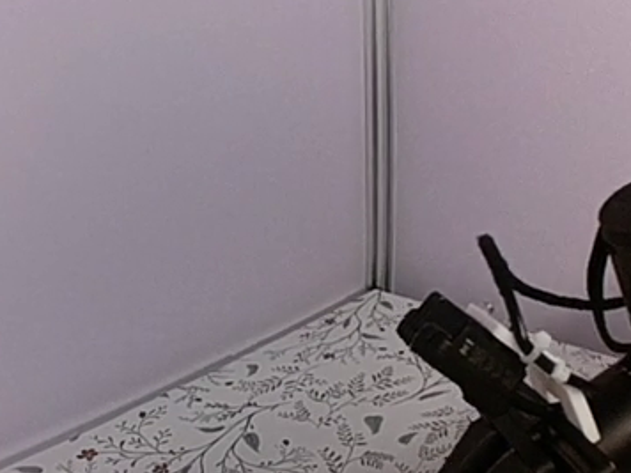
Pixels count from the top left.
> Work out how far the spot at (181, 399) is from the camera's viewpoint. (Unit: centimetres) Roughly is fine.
61 cm
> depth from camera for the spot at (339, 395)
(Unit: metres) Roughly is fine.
0.61 m
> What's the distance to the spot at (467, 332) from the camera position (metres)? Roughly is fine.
0.22 m
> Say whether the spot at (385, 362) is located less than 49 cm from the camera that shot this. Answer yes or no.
No
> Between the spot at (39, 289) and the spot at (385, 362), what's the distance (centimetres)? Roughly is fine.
38 cm
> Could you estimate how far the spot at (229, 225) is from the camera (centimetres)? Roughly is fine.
69 cm
